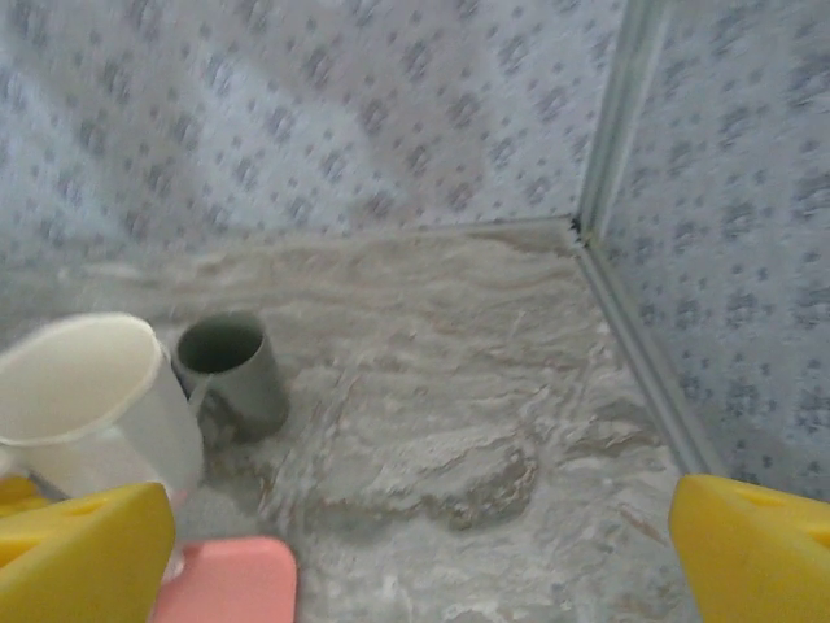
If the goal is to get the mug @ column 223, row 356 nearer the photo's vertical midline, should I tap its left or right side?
left
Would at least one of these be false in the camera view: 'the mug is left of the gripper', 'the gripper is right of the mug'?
no
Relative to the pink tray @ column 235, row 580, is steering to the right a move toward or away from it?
away from
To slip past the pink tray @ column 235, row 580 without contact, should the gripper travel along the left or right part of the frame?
right
